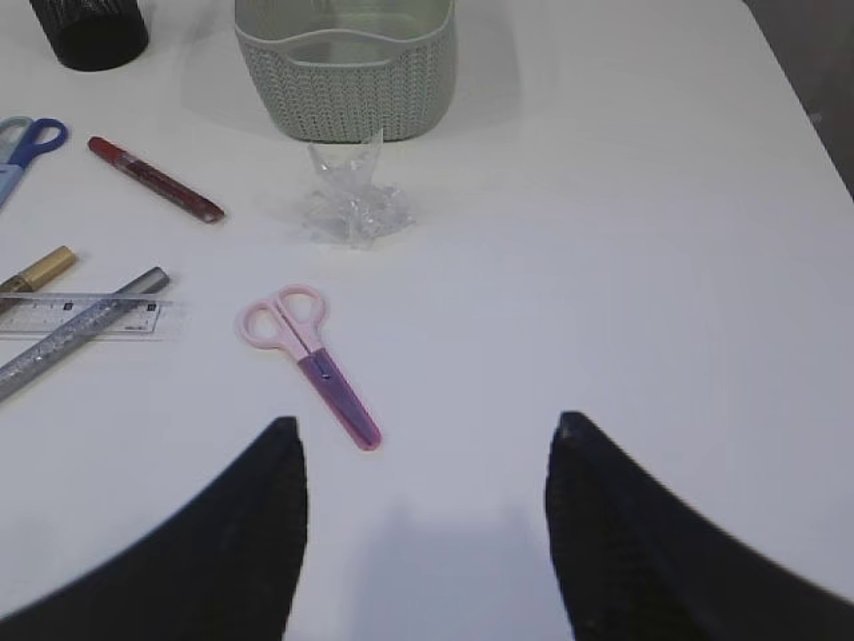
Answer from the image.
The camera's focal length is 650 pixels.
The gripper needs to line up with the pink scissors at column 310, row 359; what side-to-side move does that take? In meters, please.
left by 0.062 meters

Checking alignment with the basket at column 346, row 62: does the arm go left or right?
left

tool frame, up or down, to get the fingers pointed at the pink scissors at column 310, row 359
down

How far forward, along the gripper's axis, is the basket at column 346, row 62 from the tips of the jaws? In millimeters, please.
roughly 364 millimeters

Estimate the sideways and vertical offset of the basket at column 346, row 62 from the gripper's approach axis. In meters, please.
left by 0.044 meters; up by 0.034 meters

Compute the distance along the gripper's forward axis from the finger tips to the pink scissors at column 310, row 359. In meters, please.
roughly 0.237 meters

